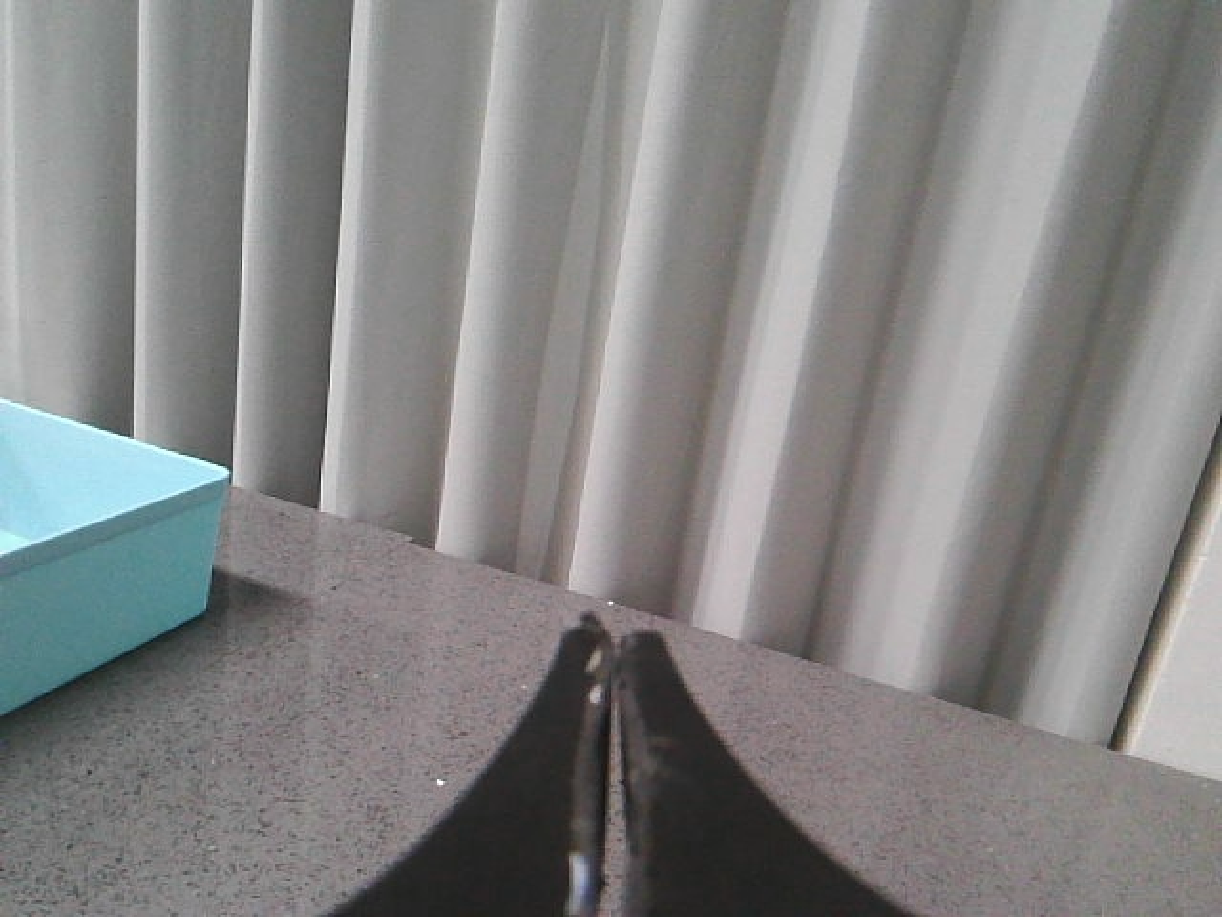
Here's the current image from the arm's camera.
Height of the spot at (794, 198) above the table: 33.0 centimeters.
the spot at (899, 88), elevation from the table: 40.9 centimeters.
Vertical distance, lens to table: 33.8 centimeters.
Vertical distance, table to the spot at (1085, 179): 37.0 centimeters.
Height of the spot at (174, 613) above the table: 1.7 centimeters.
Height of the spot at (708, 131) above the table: 36.5 centimeters.
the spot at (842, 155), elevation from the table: 36.2 centimeters.
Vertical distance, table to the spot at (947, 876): 0.0 centimeters.
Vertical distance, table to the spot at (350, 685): 0.0 centimeters.
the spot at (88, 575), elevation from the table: 7.1 centimeters.
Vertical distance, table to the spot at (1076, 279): 30.8 centimeters.
